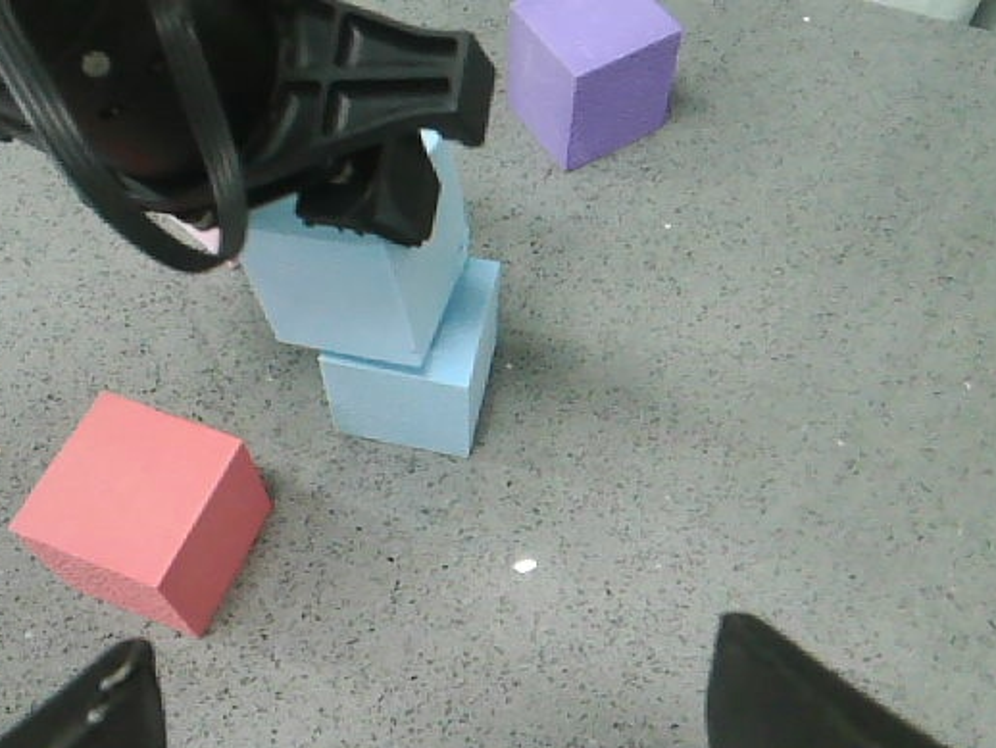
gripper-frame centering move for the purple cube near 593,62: right 7.0cm / up 8.0cm
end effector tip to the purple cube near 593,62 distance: 38.3cm
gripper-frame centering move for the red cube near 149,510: left 10.2cm / down 6.9cm
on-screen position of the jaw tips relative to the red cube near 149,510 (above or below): below
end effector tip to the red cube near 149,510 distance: 23.9cm
